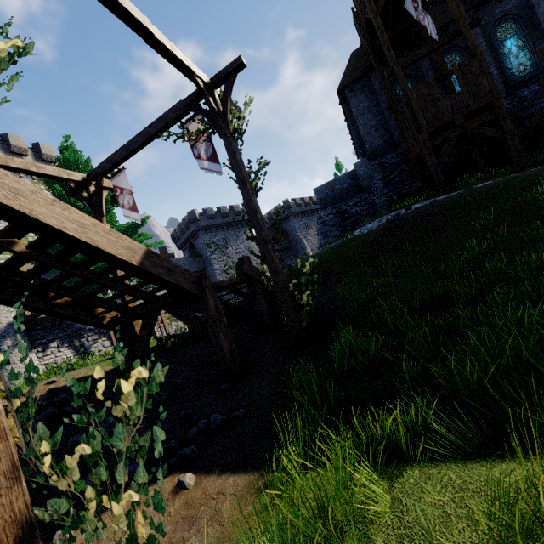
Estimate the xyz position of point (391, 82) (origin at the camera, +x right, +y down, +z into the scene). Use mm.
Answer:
(8466, -13467, 19281)

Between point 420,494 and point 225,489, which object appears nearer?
point 420,494

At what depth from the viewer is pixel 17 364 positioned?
68.4 ft

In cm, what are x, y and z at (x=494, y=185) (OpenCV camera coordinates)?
(768, -298, 940)

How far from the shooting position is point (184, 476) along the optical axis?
3.23 metres

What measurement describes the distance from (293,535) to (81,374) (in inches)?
324

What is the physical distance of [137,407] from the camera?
201 centimetres

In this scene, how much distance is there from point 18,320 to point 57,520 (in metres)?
1.59

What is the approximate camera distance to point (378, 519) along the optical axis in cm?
199

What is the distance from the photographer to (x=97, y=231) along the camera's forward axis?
15.0 ft

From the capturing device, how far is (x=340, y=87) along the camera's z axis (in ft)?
66.3

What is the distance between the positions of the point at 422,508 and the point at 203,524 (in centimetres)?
191

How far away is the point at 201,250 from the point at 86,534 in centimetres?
4308

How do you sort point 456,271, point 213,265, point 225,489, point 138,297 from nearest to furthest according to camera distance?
point 225,489, point 138,297, point 456,271, point 213,265

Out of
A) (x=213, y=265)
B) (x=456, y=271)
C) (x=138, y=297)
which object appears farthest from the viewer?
(x=213, y=265)

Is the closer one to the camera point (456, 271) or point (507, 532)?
point (507, 532)

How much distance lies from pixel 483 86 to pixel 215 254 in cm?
3667

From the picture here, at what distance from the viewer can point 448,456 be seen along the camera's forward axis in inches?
91.0

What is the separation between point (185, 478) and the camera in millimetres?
3172

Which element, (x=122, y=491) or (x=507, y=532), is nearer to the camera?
(x=507, y=532)

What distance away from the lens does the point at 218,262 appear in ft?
142

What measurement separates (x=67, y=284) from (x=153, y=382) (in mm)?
11905

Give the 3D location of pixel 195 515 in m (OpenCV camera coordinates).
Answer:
(-0.76, 2.39, 2.67)
